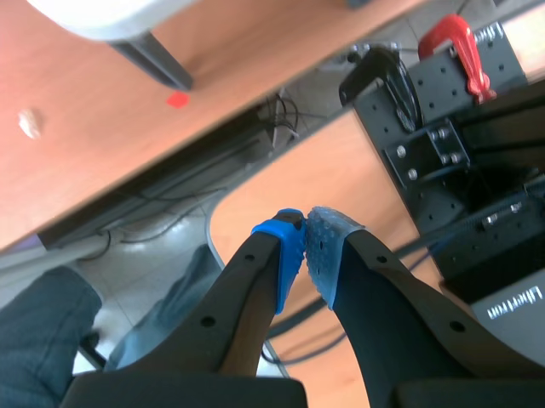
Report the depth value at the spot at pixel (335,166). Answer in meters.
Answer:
~0.415 meters
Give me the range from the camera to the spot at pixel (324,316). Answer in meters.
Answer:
~0.435 meters
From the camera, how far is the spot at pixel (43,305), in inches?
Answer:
~37.6 inches
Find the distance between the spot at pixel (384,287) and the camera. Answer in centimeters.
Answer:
~8.2 centimeters
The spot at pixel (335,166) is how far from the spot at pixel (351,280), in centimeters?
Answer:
~32.8 centimeters
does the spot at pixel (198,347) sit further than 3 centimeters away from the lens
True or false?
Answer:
true
